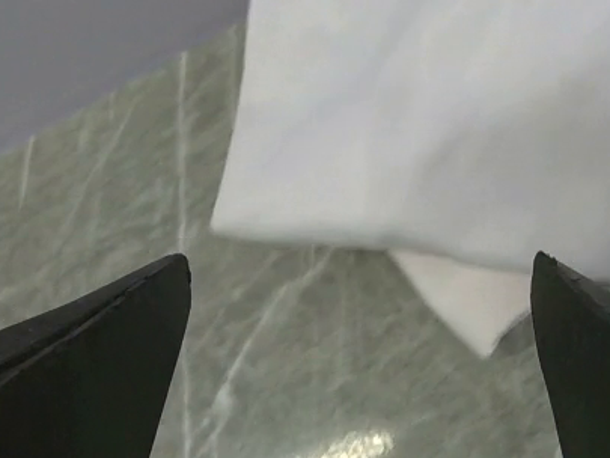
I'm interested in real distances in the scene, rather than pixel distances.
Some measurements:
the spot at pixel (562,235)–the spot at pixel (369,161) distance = 0.103 metres
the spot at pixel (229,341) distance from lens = 0.397 metres
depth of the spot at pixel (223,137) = 0.450 metres
